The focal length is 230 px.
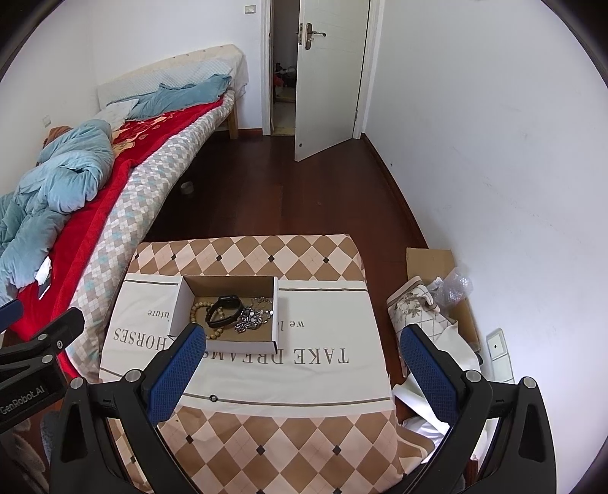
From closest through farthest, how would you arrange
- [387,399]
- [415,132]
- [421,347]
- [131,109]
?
1. [421,347]
2. [387,399]
3. [415,132]
4. [131,109]

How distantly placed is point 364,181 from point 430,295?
1.086 meters

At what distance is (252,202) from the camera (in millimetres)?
1358

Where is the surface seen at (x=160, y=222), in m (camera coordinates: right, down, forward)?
(-0.867, -0.217, 1.235)

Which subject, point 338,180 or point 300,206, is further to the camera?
point 338,180

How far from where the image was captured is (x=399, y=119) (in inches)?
49.80

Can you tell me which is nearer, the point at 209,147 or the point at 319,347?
the point at 319,347

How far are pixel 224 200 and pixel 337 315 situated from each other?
1.182 m

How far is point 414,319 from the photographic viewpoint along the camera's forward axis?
0.691 m

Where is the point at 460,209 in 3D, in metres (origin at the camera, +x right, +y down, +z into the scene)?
(0.657, -0.201, 0.797)

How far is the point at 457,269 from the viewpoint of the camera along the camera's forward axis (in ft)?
2.430

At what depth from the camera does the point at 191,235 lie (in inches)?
46.42

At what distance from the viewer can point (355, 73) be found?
58.06 inches

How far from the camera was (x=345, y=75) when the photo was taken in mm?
1430

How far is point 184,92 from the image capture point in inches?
51.73

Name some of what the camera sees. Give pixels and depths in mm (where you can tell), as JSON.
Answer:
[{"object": "cloth-covered table", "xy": [304, 437], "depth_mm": 296}, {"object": "wooden bead bracelet", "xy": [196, 310]}, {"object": "black wristband", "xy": [224, 310], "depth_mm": 436}]

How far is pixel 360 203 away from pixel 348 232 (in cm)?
28.3

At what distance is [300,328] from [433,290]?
0.645 metres
